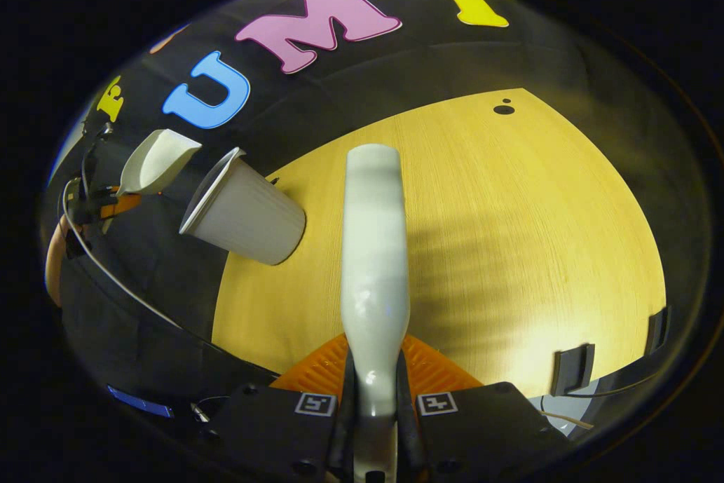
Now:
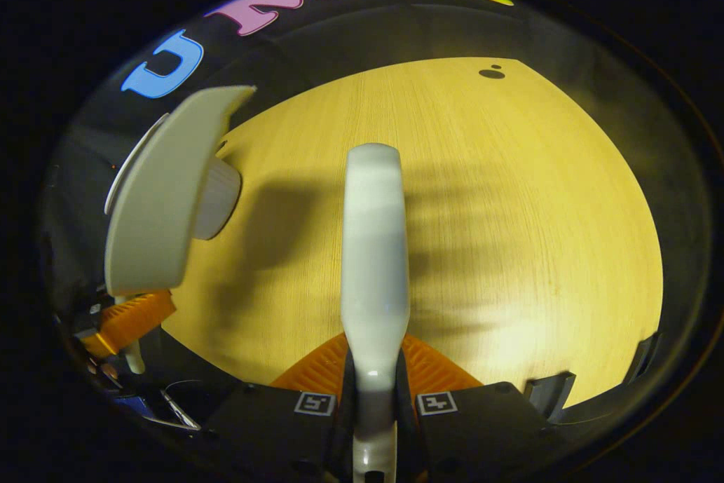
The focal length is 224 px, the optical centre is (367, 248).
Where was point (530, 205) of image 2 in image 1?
[539, 220]
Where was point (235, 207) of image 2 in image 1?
[301, 239]
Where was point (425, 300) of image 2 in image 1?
[471, 295]
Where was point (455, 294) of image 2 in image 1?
[492, 289]
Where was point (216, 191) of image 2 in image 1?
[287, 220]
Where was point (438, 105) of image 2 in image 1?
[465, 146]
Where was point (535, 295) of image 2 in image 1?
[550, 285]
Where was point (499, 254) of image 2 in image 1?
[520, 258]
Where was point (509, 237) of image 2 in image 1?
[526, 245]
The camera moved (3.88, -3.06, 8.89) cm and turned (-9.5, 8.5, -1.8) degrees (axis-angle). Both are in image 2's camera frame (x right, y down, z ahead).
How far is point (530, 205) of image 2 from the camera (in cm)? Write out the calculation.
In image 1: (539, 220)
Lens distortion: too large to triangulate
Depth by eye ~ 19.9 cm
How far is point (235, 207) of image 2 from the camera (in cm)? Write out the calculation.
In image 1: (301, 239)
Lens distortion: too large to triangulate
Depth by eye ~ 39.1 cm
